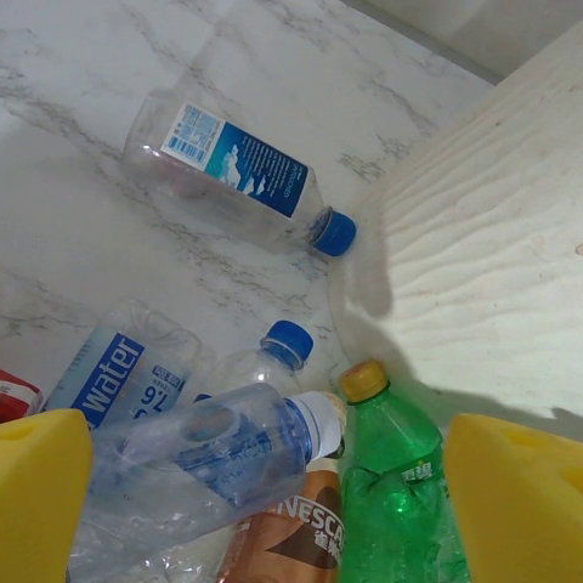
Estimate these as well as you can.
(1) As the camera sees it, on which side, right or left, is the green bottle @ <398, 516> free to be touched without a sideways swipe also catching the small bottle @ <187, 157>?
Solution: Right
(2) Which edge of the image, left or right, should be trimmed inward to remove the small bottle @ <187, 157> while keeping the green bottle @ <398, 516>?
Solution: Left
